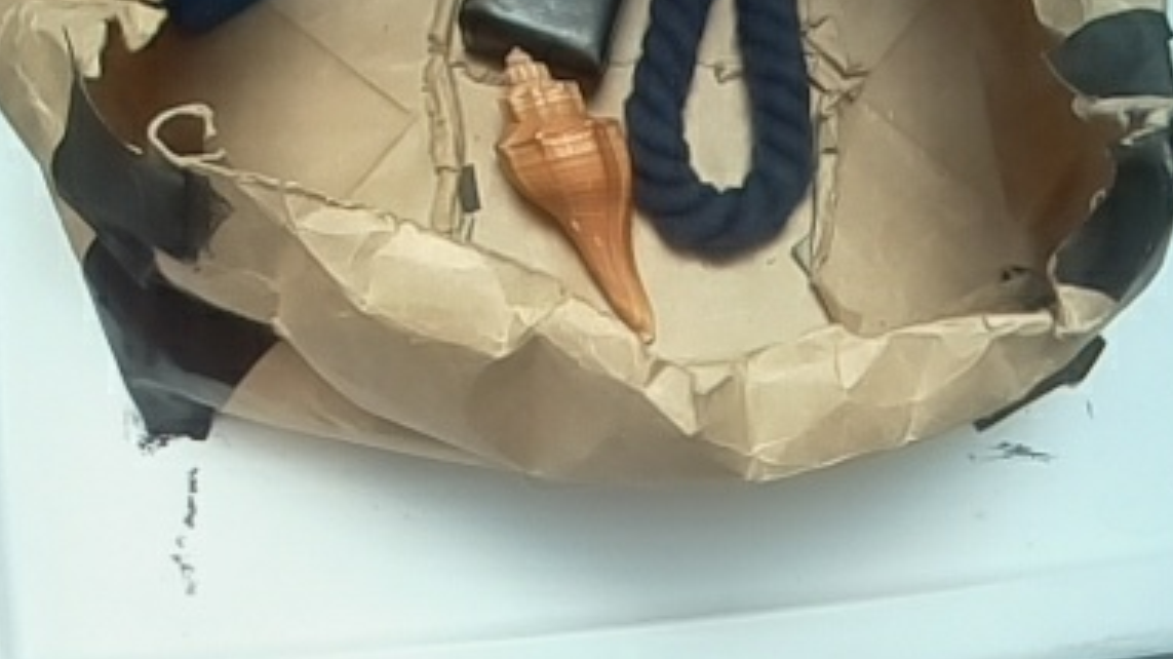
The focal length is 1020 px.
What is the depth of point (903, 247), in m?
0.29
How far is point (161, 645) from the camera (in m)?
0.29
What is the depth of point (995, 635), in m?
0.28
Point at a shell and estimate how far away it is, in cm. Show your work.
Location: (564, 158)
Endpoints: (552, 218), (626, 158)
Size in pixels = √((626 - 552)² + (218 - 158)²) = 95 px
True size ≈ 2.6 cm
Depth = focal length · true size / size in pixels = 1020 · 2.6 / 95 = 27.9 cm
